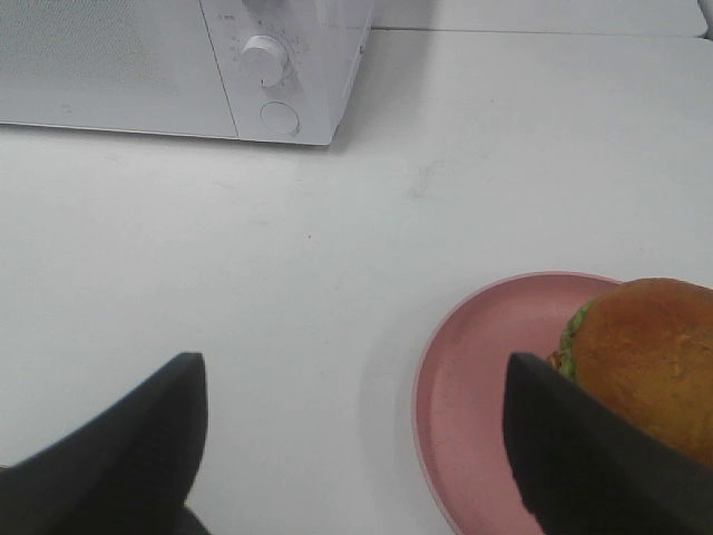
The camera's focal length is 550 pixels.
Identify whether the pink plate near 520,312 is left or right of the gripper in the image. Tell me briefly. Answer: right
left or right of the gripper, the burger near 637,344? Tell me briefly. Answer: Right.
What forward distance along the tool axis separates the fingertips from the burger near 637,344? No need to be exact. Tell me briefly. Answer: The burger near 637,344 is 14 centimetres ahead.
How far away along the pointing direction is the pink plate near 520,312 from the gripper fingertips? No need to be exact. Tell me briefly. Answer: I'd say 24 centimetres.
